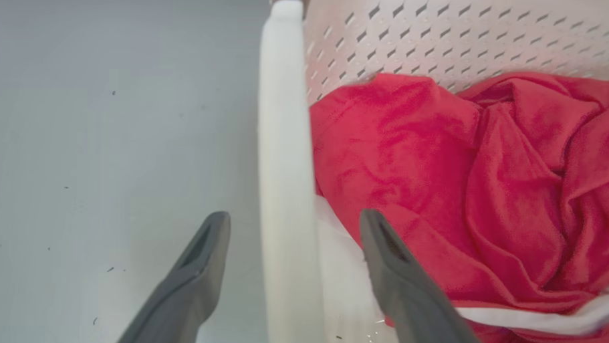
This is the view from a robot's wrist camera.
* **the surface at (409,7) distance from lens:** 167 millimetres.
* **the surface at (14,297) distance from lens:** 213 millimetres.
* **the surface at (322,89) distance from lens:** 201 millimetres.
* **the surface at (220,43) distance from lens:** 269 millimetres.
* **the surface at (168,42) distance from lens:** 262 millimetres.
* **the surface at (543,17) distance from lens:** 181 millimetres.
